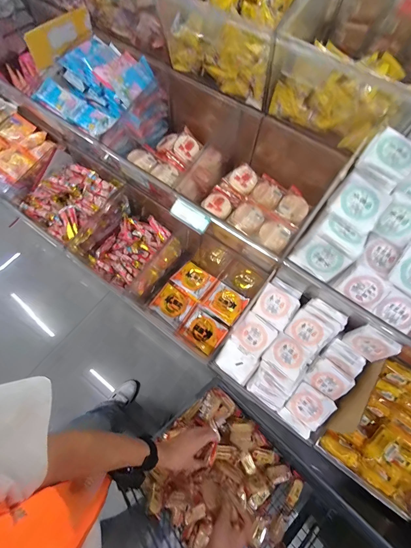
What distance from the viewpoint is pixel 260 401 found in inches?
24.59

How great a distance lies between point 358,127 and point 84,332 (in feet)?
4.75

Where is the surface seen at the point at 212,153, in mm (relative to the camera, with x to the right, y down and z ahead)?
(19, -338, 718)

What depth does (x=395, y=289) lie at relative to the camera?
1.674ft

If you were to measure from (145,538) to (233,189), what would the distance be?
93.2cm

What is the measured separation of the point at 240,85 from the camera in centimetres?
62.2

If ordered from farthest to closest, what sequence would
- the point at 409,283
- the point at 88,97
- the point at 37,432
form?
the point at 88,97 > the point at 409,283 > the point at 37,432

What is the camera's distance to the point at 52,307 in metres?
1.57

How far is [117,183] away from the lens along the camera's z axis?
2.742 feet

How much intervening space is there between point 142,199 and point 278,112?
0.49m

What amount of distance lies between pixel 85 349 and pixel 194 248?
0.94 metres

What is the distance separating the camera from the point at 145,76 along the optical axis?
67.5 cm

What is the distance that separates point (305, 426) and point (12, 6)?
1443mm

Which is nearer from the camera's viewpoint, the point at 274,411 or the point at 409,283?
the point at 409,283

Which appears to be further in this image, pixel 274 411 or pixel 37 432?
pixel 274 411

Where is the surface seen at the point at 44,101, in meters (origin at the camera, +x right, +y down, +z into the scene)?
(-0.429, -0.461, 0.682)

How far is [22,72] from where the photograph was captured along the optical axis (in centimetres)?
85.6

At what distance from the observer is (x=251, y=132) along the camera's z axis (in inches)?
26.89

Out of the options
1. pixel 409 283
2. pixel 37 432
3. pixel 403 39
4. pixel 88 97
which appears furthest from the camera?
pixel 88 97

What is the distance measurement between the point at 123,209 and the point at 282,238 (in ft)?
1.78

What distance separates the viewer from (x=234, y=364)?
0.63 metres

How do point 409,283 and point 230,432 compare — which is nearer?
point 409,283

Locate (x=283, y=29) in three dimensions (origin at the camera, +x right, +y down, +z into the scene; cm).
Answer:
(14.4, -45.3, 47.3)
